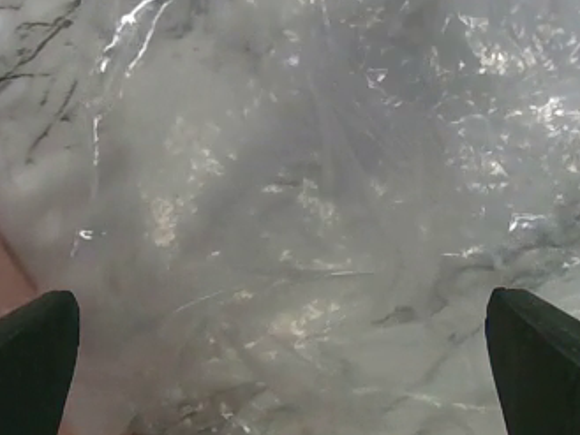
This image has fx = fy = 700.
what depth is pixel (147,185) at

193 mm.

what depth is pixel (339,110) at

181 mm.

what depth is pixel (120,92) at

185 mm.

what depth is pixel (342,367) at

205 mm.

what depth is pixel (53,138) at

191 mm.

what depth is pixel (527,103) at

175 mm.

